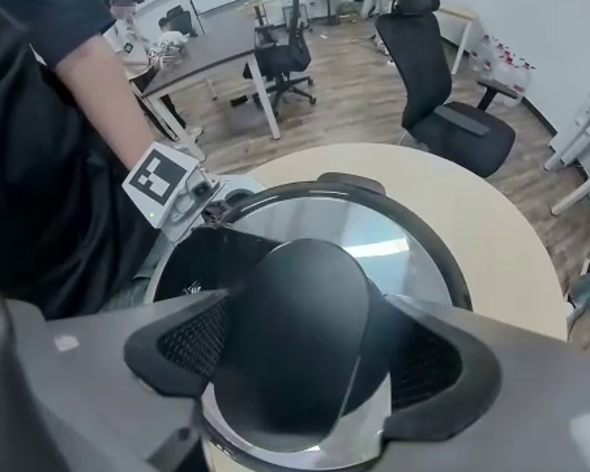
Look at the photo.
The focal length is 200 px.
**Question:** Compare the spot at column 471, row 138 with the spot at column 230, row 102: which one is closer to the camera? Reply in plain English.
**Answer:** Should be the spot at column 471, row 138.

**Question:** How much farther off is the spot at column 306, row 164 than the spot at column 133, row 179? Use centimetres. Reply in plain English.
**Answer:** by 27.8 cm

**Question:** Tell me how much more distant the spot at column 293, row 120 is than the spot at column 209, row 52. Use centimetres. Reply in plain English.
**Answer:** The spot at column 293, row 120 is 68.4 cm farther back.

**Question:** What's the distance between the spot at column 230, row 102 and the spot at column 133, row 179? Use centimetres. Reply in plain English.
**Answer:** The distance is about 233.8 cm.

**Question:** Find the distance between the spot at column 204, row 58 and the camera. Use centimetres. Reply in plain English.
**Answer:** It's roughly 91.5 cm from the lens.

**Question:** Kindly provide the distance between the spot at column 293, row 120 and the spot at column 209, row 52. Use centimetres. Reply in plain English.
**Answer:** I get 91.6 cm.

**Question:** Compute the norm of the vector from the spot at column 306, row 164 to the spot at column 204, row 58. Use centimetres. Reply in plain English.
**Answer:** About 124.3 cm apart.

